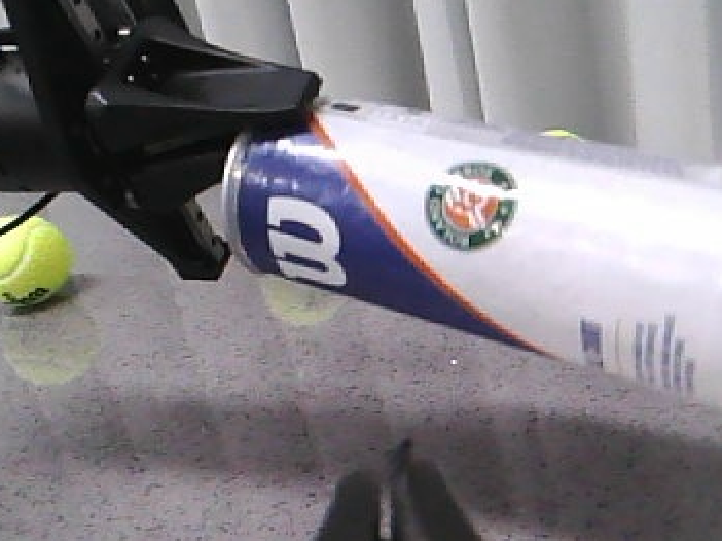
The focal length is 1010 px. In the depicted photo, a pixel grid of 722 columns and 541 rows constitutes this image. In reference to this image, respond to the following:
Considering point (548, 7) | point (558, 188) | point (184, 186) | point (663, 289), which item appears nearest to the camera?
point (663, 289)

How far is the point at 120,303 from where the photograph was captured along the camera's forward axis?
27.75 inches

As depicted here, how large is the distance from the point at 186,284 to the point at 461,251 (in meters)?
0.442

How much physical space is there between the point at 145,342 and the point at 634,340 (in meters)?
0.413

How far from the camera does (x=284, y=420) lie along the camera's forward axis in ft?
1.669

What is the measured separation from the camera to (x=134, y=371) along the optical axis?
1.966 feet

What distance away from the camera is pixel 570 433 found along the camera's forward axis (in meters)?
0.447

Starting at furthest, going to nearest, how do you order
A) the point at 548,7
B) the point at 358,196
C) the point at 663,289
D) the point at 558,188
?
1. the point at 548,7
2. the point at 358,196
3. the point at 558,188
4. the point at 663,289

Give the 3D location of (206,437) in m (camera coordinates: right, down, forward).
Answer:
(-0.077, 0.084, 0.510)

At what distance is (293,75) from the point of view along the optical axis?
34.5 centimetres

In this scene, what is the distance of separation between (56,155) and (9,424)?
9.82 inches

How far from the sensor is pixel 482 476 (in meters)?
0.429

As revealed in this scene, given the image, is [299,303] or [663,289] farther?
[299,303]

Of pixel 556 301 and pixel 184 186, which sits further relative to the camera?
pixel 184 186

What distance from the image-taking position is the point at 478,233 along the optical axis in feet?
0.973

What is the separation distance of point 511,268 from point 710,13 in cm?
42.7

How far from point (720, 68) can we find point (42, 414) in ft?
1.550

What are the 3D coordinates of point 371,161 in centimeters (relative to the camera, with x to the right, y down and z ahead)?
(0.3, -3.4, 31.8)

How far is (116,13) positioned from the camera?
39.4 cm

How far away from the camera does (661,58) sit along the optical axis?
26.87 inches

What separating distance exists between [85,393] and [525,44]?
15.34 inches

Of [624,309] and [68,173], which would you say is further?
[68,173]

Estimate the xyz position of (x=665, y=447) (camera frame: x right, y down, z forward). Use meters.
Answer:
(0.127, 0.074, 0.423)
